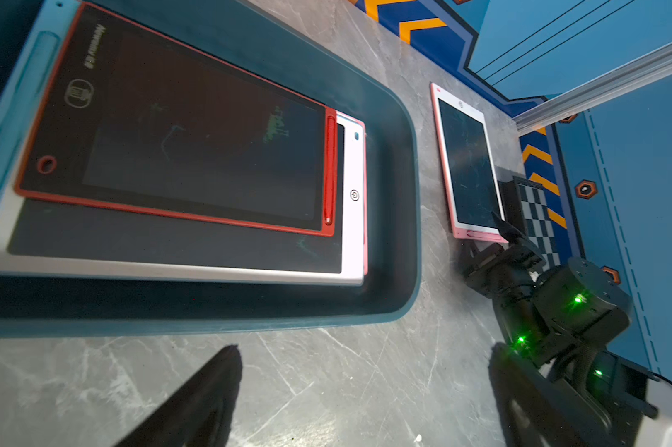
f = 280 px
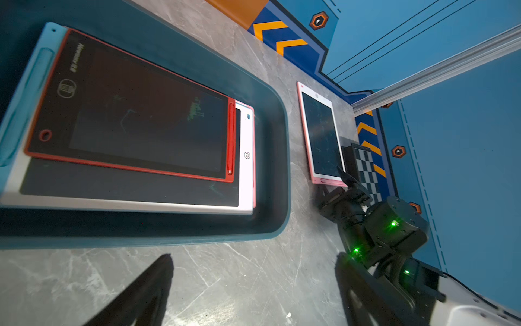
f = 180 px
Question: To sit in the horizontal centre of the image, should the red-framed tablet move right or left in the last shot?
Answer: right

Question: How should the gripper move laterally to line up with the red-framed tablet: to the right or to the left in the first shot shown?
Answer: left

